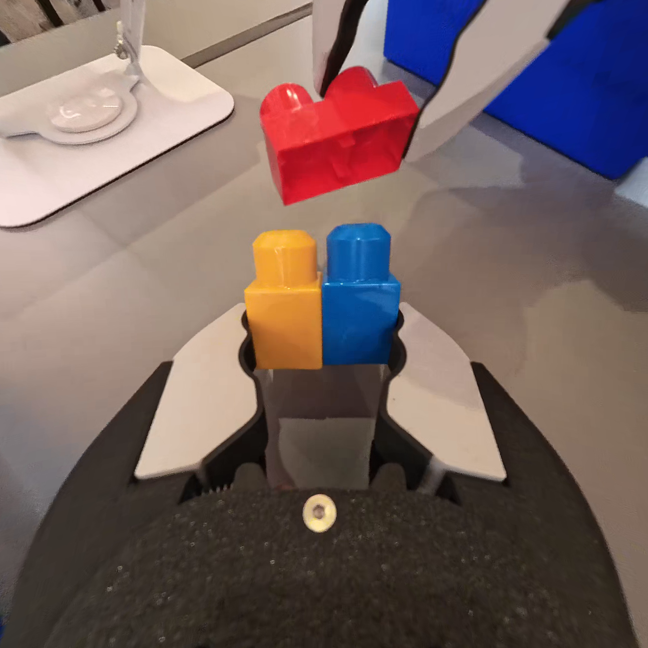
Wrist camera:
From where this photo was taken, how far away is the point at (270, 453)?
=> ~14.7 centimetres
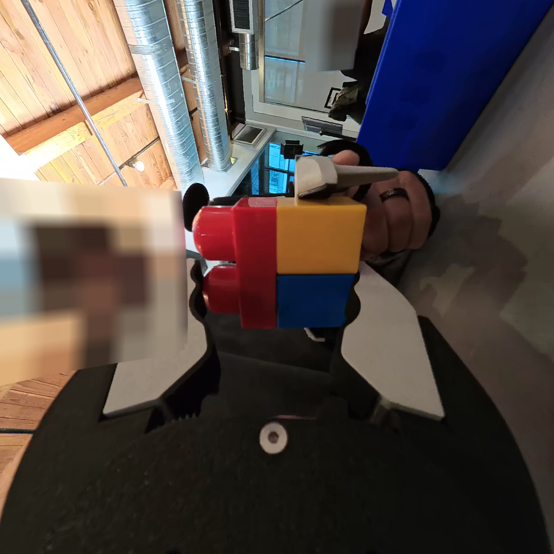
From where this photo was taken, how far away is the point at (541, 491)?
=> ~9.0 centimetres
